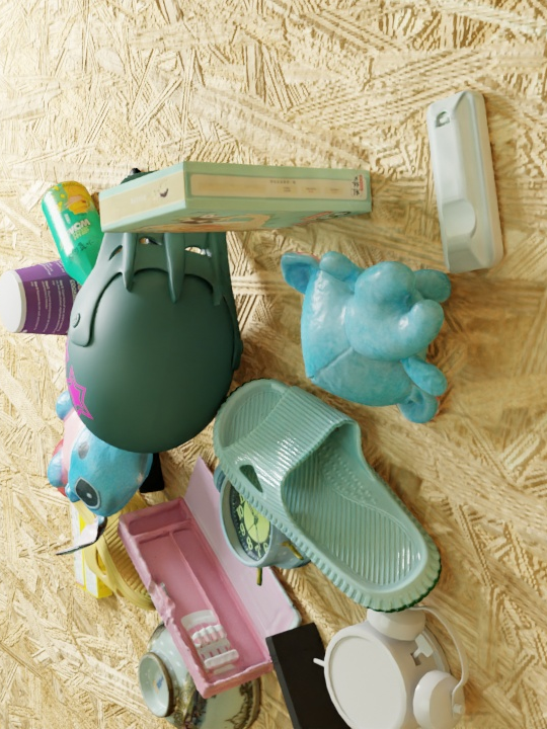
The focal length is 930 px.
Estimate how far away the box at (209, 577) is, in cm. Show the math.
Edges: (159, 504), (263, 675)
Actual size across the view ≈ 22.1 cm
Size in the image = √((263 - 159)² + (675 - 504)²) = 200 px
Distance = focal length · actual size / size in the image = 930 · 22.1 / 200 = 102.8 cm
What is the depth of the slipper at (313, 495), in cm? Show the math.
Edges: (232, 393), (434, 587)
Actual size across the view ≈ 24.9 cm
Size in the image = √((434 - 232)² + (587 - 393)²) = 280 px
Distance = focal length · actual size / size in the image = 930 · 24.9 / 280 = 82.7 cm
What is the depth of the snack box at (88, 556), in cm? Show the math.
Edges: (75, 503), (96, 598)
Actual size across the view ≈ 14.0 cm
Size in the image = √((96 - 75)² + (598 - 503)²) = 97 px
Distance = focal length · actual size / size in the image = 930 · 14.0 / 97 = 134.2 cm
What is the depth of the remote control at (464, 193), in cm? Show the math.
Edges: (454, 94), (474, 269)
Actual size across the view ≈ 13.4 cm
Size in the image = √((474 - 454)² + (269 - 94)²) = 176 px
Distance = focal length · actual size / size in the image = 930 · 13.4 / 176 = 70.8 cm
